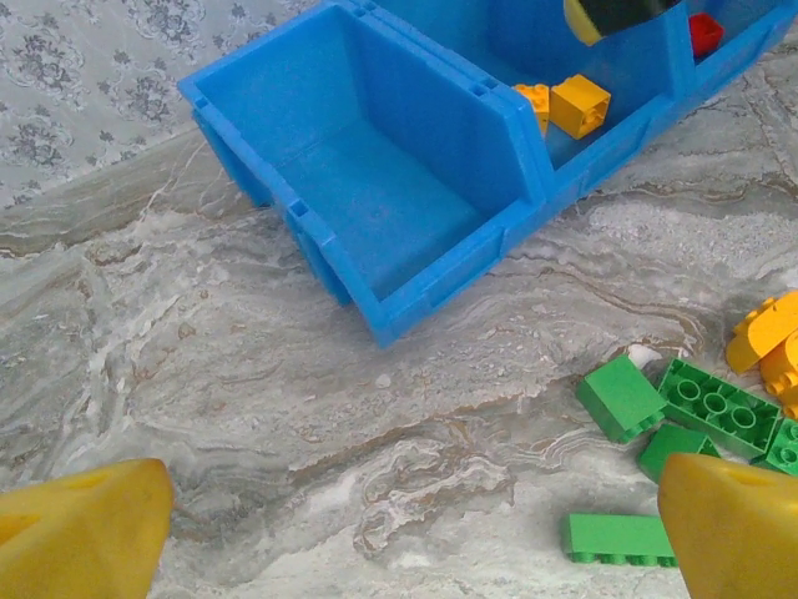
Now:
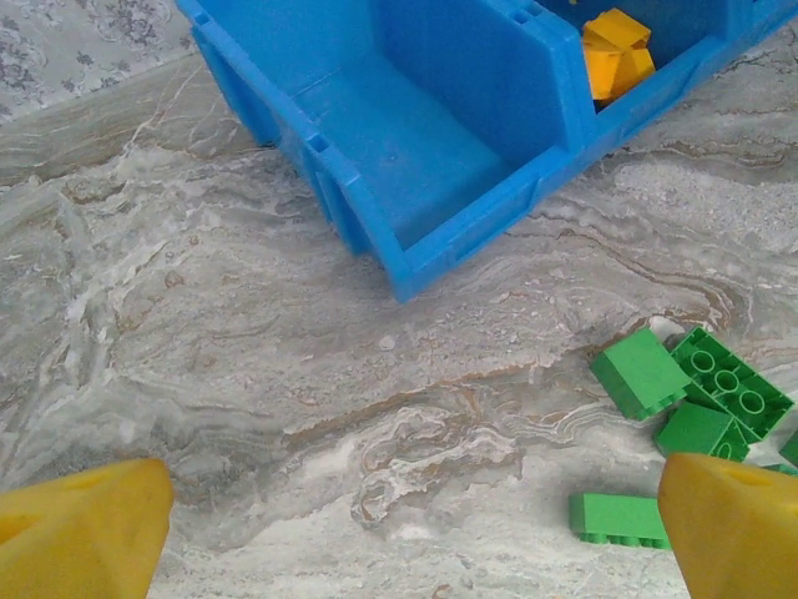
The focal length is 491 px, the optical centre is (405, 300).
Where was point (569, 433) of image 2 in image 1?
[557, 459]
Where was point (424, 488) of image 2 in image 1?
[422, 517]
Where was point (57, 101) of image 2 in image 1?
[81, 174]
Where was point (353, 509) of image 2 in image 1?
[355, 540]
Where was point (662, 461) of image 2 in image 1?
[647, 481]
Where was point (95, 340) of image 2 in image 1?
[114, 389]
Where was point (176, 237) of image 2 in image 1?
[188, 292]
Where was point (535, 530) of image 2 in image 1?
[529, 554]
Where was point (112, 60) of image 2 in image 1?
[131, 136]
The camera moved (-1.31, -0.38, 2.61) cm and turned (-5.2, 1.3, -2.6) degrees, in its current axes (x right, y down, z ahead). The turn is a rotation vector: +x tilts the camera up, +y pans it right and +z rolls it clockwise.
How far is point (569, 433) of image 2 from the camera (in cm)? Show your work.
Same point in image 1: (557, 459)
Lens distortion: small
Corrected for the turn = (557, 459) rotated by (5.2, -1.3, 2.6) degrees = (535, 416)
Parallax in x = 535 − 569 = -34 px
Pixels from centre = 535 − 405 = 130 px
Depth = (focal length × move right − pixels from centre × move ahead) / parallax = (491 × (-1.31) − 130 × 2.61) / (-34) = (-643.21 − 339.3) / (-34) = -982.51 / (-34) = 28.9 cm
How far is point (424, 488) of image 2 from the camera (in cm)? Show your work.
Same point in image 1: (422, 517)
Lens distortion: small
Corrected for the turn = (422, 517) rotated by (5.2, -1.3, 2.6) degrees = (402, 466)
Parallax in x = 402 − 424 = -22 px
Pixels from centre = 402 − 405 = -3 px
Depth = (focal length × move right − pixels from centre × move ahead) / parallax = (491 × (-1.31) − (-3) × 2.61) / (-22) = (-643.21 − (-7.83)) / (-22) = -635.38 / (-22) = 28.9 cm
